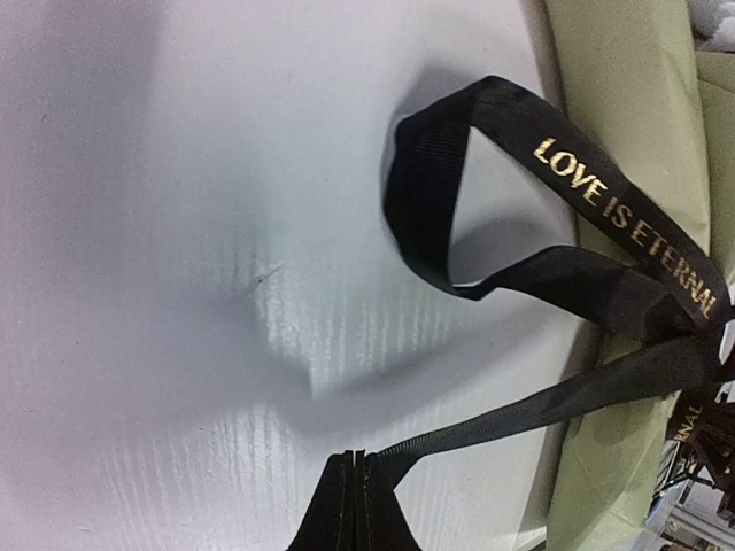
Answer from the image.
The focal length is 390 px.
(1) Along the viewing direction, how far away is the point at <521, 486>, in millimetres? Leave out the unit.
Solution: 185
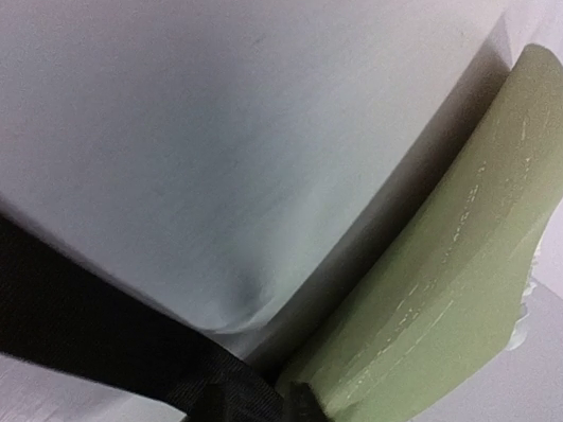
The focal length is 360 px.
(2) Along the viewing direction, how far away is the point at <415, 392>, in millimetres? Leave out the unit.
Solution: 170
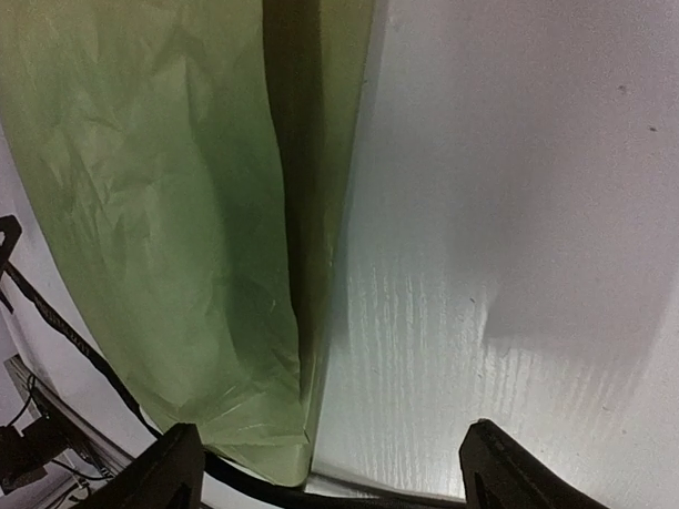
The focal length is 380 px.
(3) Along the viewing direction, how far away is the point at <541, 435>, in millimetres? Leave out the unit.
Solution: 116
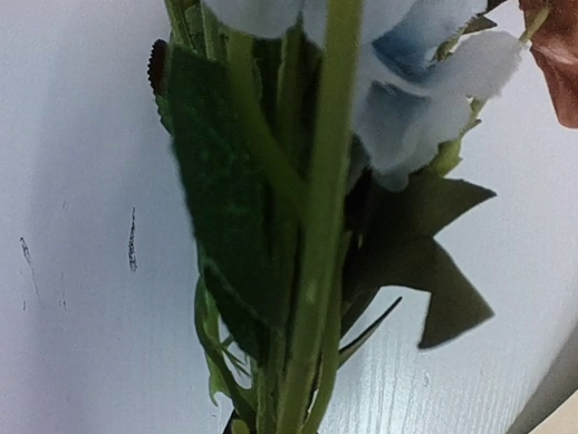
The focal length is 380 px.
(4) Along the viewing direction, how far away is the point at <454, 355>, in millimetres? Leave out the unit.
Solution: 140
